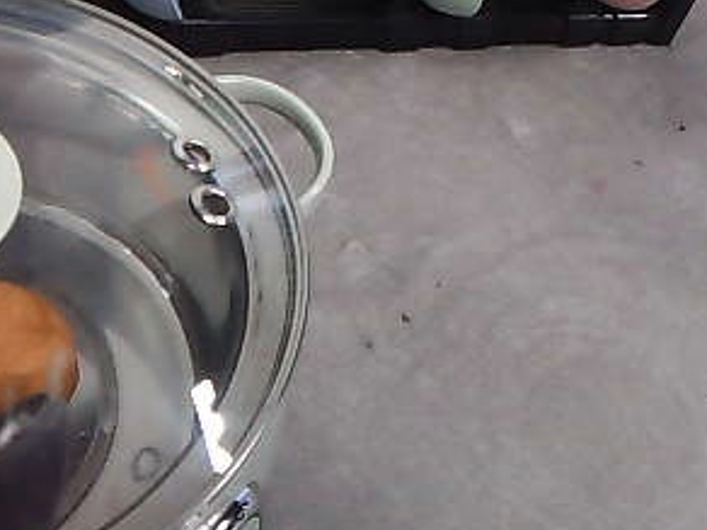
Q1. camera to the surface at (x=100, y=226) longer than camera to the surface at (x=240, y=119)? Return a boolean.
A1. true

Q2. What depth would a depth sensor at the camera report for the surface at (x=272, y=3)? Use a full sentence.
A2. The z-distance from the camera to the surface at (x=272, y=3) is 25.9 inches.

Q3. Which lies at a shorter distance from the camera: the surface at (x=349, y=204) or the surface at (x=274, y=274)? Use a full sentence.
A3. Checking the surface at (x=349, y=204) against the surface at (x=274, y=274), the one with less depth is the surface at (x=274, y=274).

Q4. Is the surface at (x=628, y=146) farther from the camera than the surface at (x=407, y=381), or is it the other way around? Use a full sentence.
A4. Comparing the surface at (x=407, y=381) and the surface at (x=628, y=146), the more distant object is the surface at (x=628, y=146).

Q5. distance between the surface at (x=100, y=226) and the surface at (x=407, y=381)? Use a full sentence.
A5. The 3D distance between the surface at (x=100, y=226) and the surface at (x=407, y=381) comes to 6.2 inches.

